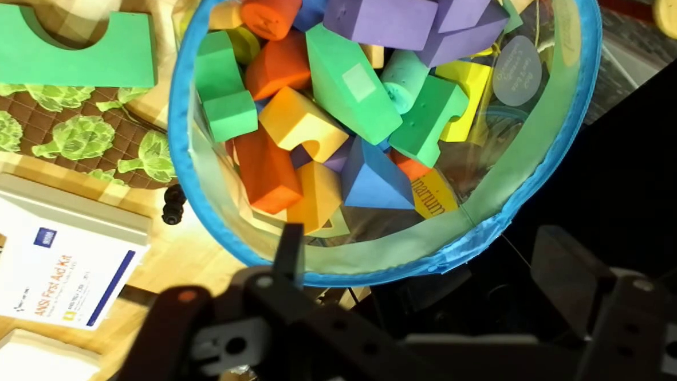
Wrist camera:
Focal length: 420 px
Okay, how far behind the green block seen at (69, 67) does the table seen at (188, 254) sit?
0.267 metres
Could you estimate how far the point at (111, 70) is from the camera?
0.491 metres
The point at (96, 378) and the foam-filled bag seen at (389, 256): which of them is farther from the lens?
The point at (96, 378)
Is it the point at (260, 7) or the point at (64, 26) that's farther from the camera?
The point at (64, 26)
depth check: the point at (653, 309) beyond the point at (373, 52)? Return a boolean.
False
